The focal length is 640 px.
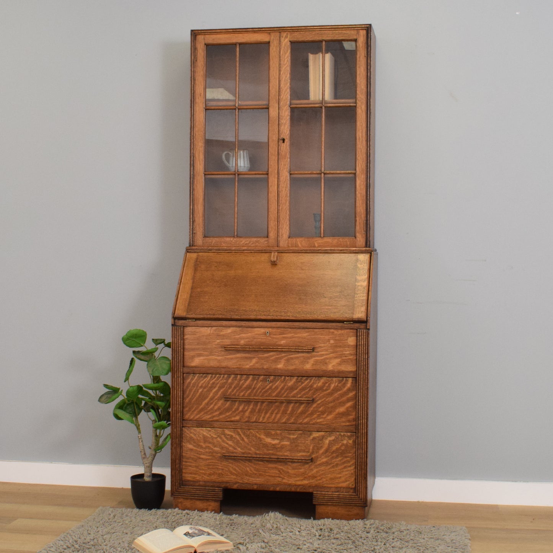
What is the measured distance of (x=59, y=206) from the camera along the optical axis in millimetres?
2688

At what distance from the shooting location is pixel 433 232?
249 centimetres

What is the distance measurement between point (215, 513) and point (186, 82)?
1.68 metres

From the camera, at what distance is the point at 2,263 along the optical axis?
273 centimetres

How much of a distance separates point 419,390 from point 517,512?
55cm

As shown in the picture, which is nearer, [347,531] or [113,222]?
[347,531]

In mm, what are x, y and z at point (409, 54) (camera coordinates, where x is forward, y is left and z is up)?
(2500, -522, 869)

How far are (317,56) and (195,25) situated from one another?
0.61 metres

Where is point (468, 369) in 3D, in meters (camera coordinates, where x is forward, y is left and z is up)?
(2.48, -0.75, -0.36)

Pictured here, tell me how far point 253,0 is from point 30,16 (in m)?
0.96

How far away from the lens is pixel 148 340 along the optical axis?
262 centimetres

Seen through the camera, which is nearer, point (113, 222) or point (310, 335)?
point (310, 335)

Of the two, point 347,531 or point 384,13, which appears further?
point 384,13

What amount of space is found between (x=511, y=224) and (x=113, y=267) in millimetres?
1606

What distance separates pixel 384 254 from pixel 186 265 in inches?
30.6

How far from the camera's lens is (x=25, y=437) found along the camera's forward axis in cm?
271

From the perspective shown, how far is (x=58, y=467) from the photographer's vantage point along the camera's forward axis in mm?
2670

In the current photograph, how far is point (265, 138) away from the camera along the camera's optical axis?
7.75 ft

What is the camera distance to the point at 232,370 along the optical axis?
7.26ft

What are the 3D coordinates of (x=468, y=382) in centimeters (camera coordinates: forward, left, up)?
(248, -75, -41)

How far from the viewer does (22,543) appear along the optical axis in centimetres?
203
